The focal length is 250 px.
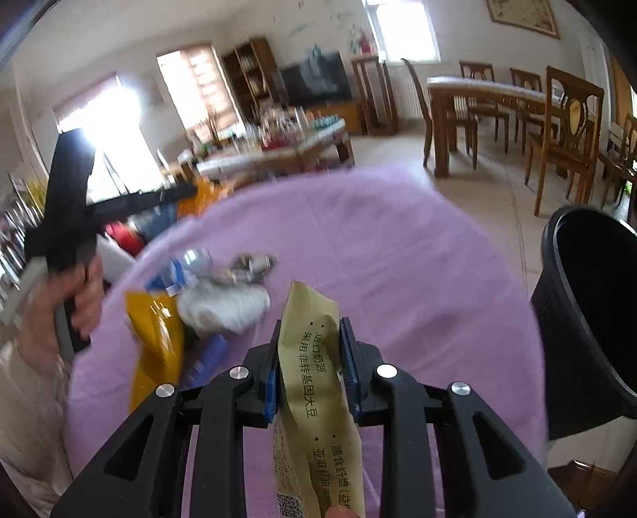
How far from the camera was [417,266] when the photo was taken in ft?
0.66

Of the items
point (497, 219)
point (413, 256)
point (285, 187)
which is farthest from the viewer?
point (497, 219)

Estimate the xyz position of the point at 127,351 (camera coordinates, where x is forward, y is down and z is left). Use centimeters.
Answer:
(23.0, 10.5, 23.6)

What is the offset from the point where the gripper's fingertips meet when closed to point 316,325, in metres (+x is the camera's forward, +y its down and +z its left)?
(-0.026, -0.012, 0.000)

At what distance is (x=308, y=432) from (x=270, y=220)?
0.30m

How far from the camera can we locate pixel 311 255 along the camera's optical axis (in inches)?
10.22

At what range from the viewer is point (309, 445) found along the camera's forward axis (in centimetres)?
7.4

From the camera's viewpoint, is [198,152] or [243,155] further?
[198,152]

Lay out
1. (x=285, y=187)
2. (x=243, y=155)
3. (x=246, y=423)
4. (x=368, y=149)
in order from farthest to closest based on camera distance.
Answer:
(x=368, y=149)
(x=243, y=155)
(x=285, y=187)
(x=246, y=423)

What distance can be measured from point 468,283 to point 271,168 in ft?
5.94

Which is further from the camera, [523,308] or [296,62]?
[296,62]

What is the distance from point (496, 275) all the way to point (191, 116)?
4.30m

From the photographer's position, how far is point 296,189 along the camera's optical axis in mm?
379

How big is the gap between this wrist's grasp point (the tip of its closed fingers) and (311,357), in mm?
34

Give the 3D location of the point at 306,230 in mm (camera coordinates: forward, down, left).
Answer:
(295, -44, 9)

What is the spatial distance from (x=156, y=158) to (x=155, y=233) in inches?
116.18

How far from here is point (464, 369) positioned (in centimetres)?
12.6

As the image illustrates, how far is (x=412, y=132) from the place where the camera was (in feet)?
8.44

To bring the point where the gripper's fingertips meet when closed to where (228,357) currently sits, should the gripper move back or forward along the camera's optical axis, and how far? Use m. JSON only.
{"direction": "forward", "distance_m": 0.062}

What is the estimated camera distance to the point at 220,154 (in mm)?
2349

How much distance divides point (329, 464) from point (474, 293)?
160 millimetres

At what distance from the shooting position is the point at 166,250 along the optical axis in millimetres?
382

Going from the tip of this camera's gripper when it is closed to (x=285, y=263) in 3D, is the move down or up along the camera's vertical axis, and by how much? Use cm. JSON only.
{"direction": "up", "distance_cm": 4.1}

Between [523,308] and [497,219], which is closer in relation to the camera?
[523,308]

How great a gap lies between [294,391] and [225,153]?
2.71m

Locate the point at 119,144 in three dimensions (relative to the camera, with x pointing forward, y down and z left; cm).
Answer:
(227.5, -171.6, 270.7)

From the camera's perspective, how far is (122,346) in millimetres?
240
